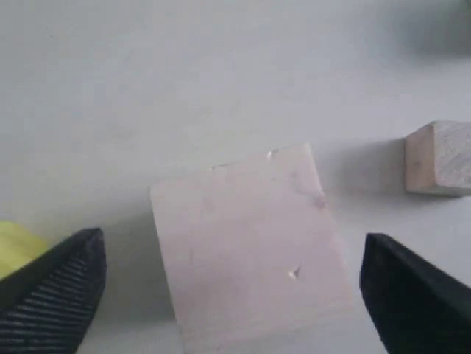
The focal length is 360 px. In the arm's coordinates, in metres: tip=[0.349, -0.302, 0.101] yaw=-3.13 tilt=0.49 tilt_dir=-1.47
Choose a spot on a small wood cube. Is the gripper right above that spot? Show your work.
Small wood cube: pixel (438, 147)
Where the gripper would land: (242, 243)
Offset right in the image: about 0.110 m
Offset up in the image: about 0.050 m
Image right, in the arm's axes = (cos(yaw), sin(yaw)) = (cos(-3.13), sin(-3.13)) = (-1.000, -0.012)
Image up, in the arm's axes = (-sin(yaw), cos(yaw)) = (0.012, -1.000)
Move = offset right * image right + offset up * image up = 0.110 * (-1.000, -0.012) + 0.050 * (0.012, -1.000) = (-0.109, -0.051) m
Goal = tip + move = (0.349, -0.302) + (-0.109, -0.051) = (0.240, -0.353) m
Length of the move = sqrt((-0.109)^2 + (-0.051)^2) = 0.120 m
Lined up (within 0.02 m)? 0.120 >= 0.02, so no
